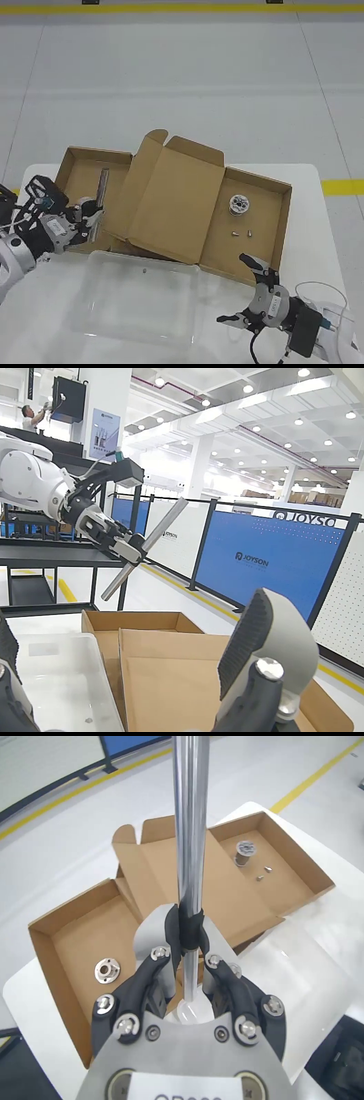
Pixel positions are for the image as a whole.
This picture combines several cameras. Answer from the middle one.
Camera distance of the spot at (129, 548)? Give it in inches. 15.2in
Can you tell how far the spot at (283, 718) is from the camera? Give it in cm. 7.4cm
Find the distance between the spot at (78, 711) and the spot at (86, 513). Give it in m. 0.328m
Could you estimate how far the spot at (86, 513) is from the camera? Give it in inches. 14.8in
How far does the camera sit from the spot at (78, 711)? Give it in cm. 34.7cm
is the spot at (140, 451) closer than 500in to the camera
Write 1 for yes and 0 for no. 1
